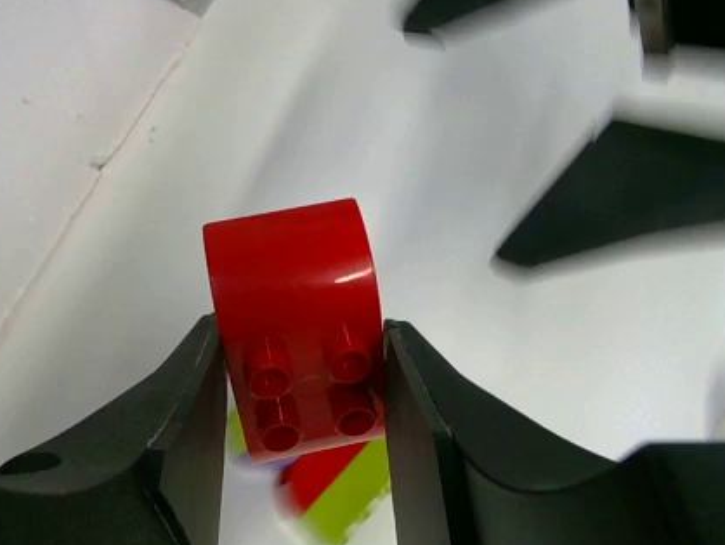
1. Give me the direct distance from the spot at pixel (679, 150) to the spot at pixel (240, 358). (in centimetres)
16.6cm
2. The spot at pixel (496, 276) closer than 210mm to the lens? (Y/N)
N
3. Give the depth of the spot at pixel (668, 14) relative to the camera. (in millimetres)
212mm
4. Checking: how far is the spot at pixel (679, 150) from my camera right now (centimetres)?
22.6cm
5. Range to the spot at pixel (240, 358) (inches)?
5.4in
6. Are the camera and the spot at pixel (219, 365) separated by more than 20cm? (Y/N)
N
